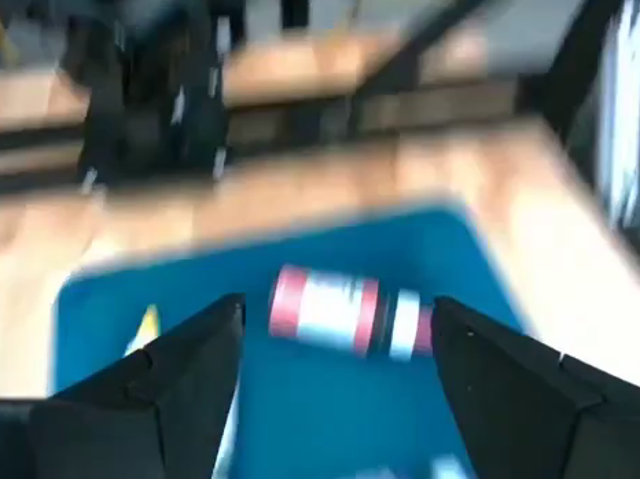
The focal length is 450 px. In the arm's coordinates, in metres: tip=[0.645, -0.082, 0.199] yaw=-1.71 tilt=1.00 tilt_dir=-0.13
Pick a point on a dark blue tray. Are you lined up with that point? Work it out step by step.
Dark blue tray: pixel (342, 415)
Going straight down, the gripper lands at: (318, 466)
Error right in the image: about 0.016 m
Error up in the image: about 0.029 m
Image right, in the arm's axes = (cos(yaw), sin(yaw)) = (cos(-1.71), sin(-1.71)) = (-0.139, -0.990)
Image up, in the arm's axes = (-sin(yaw), cos(yaw)) = (0.990, -0.139)
Move = error right * image right + error up * image up = 0.016 * (-0.139, -0.990) + 0.029 * (0.990, -0.139) = (0.026, -0.020) m
Goal = tip + move = (0.645, -0.082) + (0.026, -0.020) = (0.671, -0.102) m
Length of the move = sqrt(0.026^2 + (-0.020)^2) = 0.033 m
Lined up (within 0.02 m)? 0.033 >= 0.02, so no
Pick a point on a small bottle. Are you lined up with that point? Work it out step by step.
Small bottle: pixel (337, 312)
Going straight down, the gripper lands at: (318, 466)
Error right in the image: about 0.013 m
Error up in the image: about 0.078 m
Image right, in the arm's axes = (cos(yaw), sin(yaw)) = (cos(-1.71), sin(-1.71)) = (-0.139, -0.990)
Image up, in the arm's axes = (-sin(yaw), cos(yaw)) = (0.990, -0.139)
Move = error right * image right + error up * image up = 0.013 * (-0.139, -0.990) + 0.078 * (0.990, -0.139) = (0.075, -0.024) m
Goal = tip + move = (0.645, -0.082) + (0.075, -0.024) = (0.720, -0.106) m
Length of the move = sqrt(0.075^2 + (-0.024)^2) = 0.079 m
Lined up (within 0.02 m)? 0.079 >= 0.02, so no
